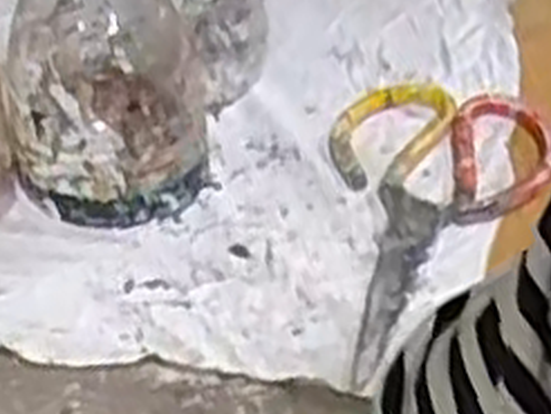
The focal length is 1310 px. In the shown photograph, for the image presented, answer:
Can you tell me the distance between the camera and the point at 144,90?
2.150 ft

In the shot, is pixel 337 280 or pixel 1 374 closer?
pixel 1 374

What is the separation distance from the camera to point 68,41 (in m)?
0.726

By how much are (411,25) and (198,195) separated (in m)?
0.232

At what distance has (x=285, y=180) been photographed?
2.371 ft

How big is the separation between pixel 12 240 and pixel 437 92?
0.899 feet

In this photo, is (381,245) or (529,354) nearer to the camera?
(529,354)

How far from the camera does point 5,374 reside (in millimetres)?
586

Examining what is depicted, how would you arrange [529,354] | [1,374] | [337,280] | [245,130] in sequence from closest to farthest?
[529,354] → [1,374] → [337,280] → [245,130]

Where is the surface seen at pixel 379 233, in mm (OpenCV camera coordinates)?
(53, 14, 679)

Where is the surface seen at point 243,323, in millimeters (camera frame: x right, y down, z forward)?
(-16, 56, 633)

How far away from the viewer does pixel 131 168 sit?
66.6 centimetres

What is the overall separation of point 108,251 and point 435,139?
19.9 centimetres

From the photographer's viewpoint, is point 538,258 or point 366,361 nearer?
point 538,258

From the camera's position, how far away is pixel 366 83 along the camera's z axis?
0.810 meters

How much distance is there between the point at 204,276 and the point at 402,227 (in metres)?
0.104

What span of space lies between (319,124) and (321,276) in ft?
0.463

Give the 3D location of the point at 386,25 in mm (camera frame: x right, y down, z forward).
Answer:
(70, -117, 863)

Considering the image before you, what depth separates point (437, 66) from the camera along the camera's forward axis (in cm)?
81.5

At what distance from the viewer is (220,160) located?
0.750 metres

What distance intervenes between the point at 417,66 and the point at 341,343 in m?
0.248

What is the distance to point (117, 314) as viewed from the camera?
0.633 meters

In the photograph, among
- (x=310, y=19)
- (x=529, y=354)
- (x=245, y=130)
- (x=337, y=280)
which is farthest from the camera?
(x=310, y=19)
